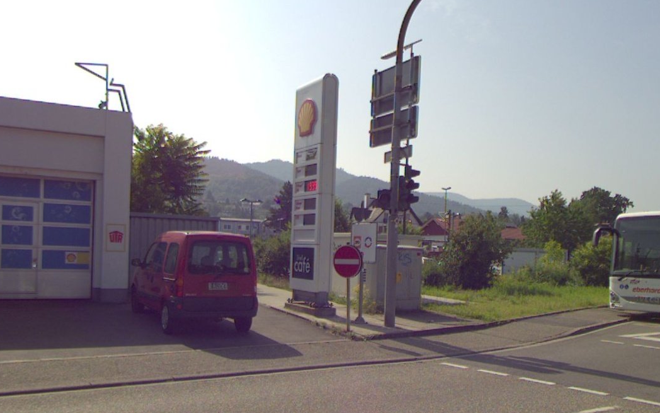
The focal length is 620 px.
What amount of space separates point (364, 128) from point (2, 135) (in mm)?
7970

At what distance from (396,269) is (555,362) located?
6.15 m

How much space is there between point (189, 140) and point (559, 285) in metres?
15.2

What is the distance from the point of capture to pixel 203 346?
9695mm

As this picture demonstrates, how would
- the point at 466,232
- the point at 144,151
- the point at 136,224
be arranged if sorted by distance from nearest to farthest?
1. the point at 136,224
2. the point at 144,151
3. the point at 466,232

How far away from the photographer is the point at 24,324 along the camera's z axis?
35.5 feet

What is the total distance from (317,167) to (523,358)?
612 cm

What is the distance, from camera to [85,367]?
7.78 metres

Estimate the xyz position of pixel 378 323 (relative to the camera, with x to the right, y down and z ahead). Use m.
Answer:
(0.97, 2.25, 12.31)

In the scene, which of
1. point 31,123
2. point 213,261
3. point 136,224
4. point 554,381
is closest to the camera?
point 554,381

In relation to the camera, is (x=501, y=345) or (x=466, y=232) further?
(x=466, y=232)

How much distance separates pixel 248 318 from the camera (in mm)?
11382

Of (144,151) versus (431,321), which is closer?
(431,321)

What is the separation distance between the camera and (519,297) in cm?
1863

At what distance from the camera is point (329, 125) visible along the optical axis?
13.9 m

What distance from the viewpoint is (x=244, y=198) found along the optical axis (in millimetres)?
38557

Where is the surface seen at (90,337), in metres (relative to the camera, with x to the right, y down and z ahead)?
(-3.94, 2.06, 9.94)

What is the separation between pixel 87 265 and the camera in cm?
1480

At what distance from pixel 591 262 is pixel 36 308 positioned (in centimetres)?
2457

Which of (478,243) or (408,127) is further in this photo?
(478,243)

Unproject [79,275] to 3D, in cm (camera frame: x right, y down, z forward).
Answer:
(-607, 160, 1470)

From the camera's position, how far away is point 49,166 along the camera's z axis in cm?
1407

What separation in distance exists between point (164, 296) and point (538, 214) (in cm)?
5149
